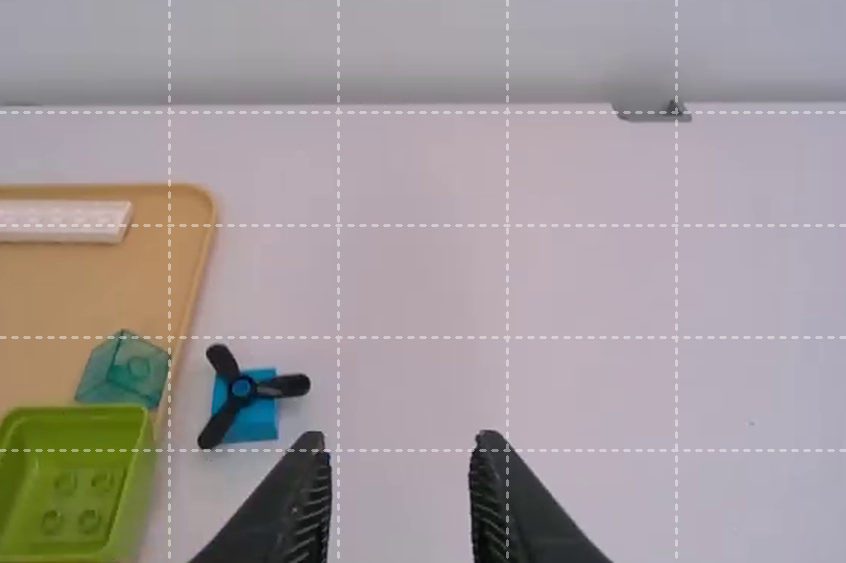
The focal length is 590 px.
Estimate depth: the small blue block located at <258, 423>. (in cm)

29.0 cm

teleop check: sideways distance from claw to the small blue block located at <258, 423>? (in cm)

6.8 cm to the left

